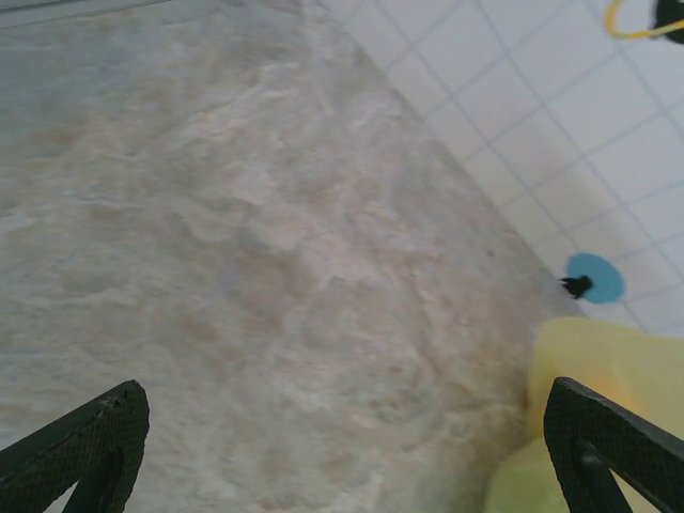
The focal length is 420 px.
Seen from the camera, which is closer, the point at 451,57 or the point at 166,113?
the point at 166,113

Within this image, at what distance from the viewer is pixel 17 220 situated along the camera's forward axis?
0.624 feet

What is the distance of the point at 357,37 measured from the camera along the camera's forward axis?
49.0cm

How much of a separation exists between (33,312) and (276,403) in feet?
0.406

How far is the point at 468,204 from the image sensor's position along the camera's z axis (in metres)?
0.477

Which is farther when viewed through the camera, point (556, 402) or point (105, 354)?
point (105, 354)

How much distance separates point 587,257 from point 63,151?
0.563 m

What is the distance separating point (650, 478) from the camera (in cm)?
6.7

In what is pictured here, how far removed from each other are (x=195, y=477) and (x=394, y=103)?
412 millimetres

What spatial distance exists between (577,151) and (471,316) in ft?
0.795

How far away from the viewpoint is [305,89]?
1.227 feet

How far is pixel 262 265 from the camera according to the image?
26.4 centimetres

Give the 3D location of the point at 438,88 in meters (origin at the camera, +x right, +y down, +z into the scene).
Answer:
(0.115, -0.199, 0.488)

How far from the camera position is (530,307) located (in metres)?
0.464

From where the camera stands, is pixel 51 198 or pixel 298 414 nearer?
pixel 51 198

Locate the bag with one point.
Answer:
(599, 364)

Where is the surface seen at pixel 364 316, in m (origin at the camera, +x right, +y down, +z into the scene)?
(0.017, 0.042, 0.301)

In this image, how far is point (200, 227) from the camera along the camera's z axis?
24.8 cm
